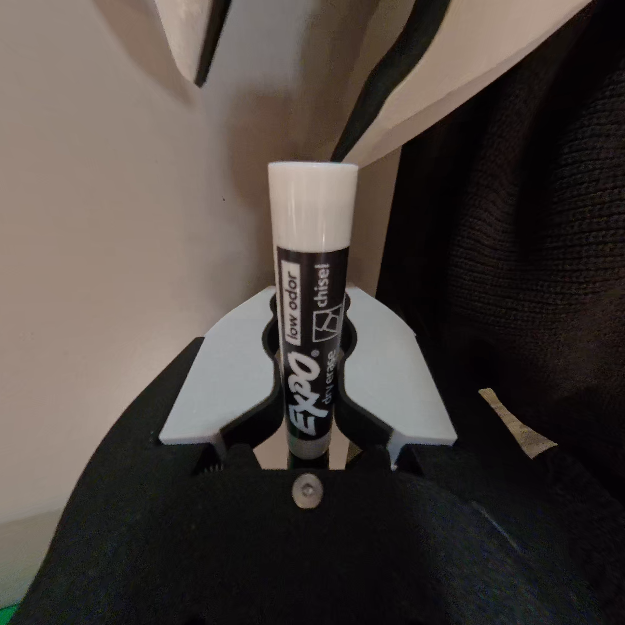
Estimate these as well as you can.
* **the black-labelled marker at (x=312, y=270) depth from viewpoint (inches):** 2
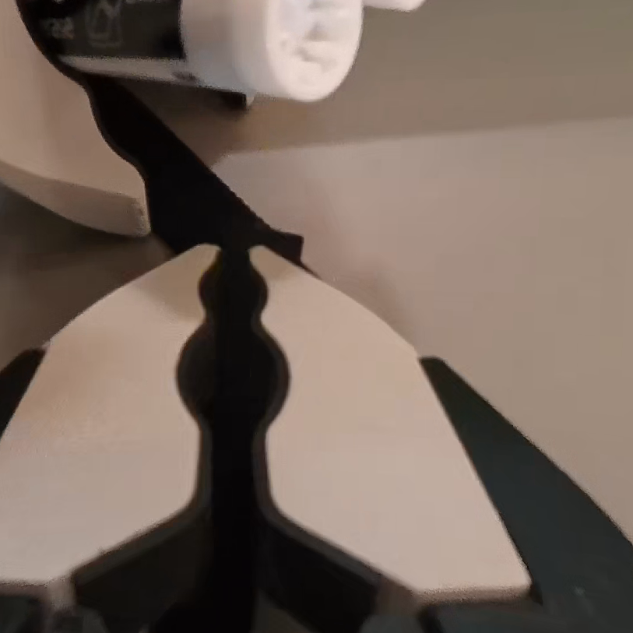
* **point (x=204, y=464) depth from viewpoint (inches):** 3
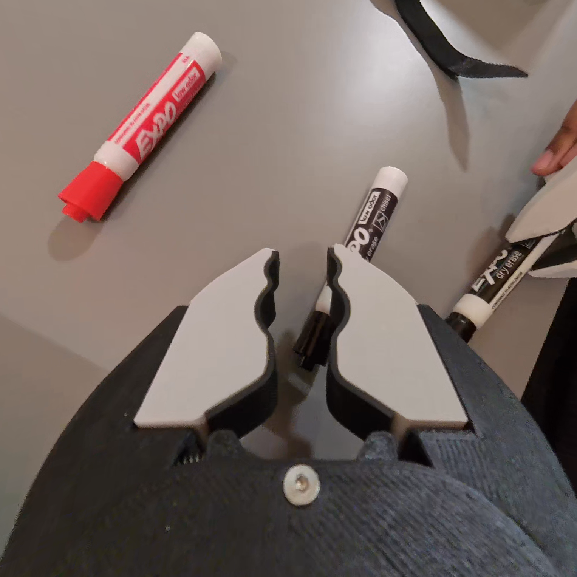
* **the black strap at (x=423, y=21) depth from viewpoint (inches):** 8
